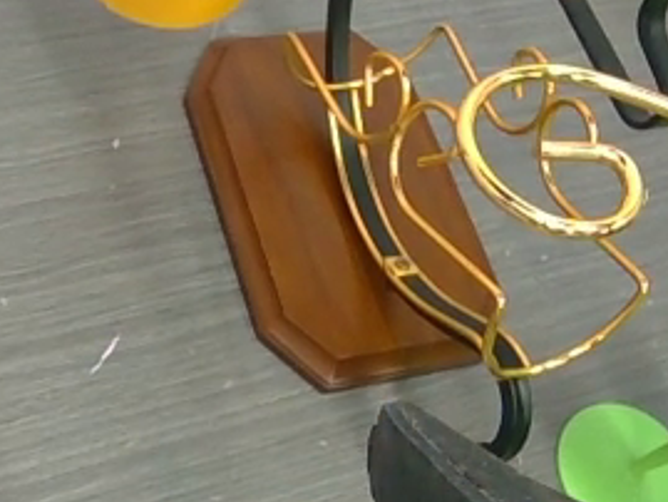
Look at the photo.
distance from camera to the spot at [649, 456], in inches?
Approx. 20.2 inches
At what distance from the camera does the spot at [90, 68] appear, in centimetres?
Approx. 53.7 centimetres
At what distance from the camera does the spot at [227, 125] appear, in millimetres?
Approx. 528 millimetres
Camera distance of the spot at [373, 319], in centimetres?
Approx. 49.7 centimetres
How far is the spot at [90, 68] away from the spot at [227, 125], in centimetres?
Approx. 8.6 centimetres
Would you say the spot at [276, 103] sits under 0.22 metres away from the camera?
No
